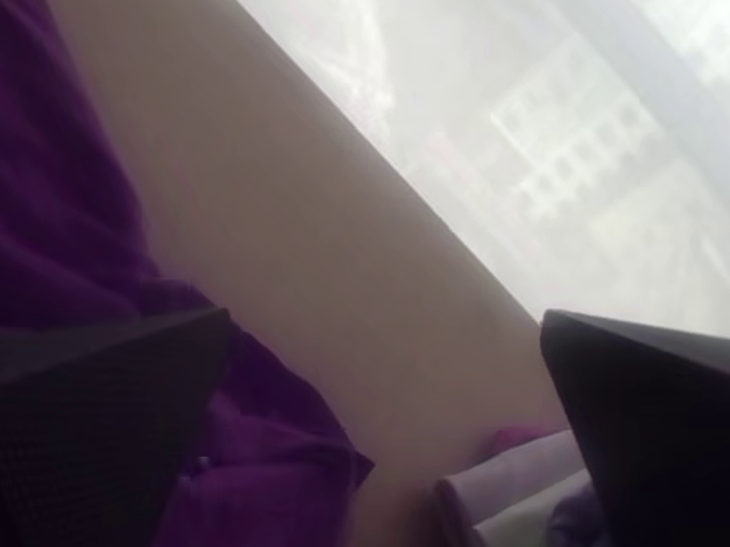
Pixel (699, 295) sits 53cm from the camera.
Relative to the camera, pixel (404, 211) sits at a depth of 41cm.
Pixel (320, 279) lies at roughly 35cm from the camera.
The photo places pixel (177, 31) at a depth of 37cm.
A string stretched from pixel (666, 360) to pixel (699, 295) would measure 58cm.
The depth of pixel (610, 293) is 59cm.
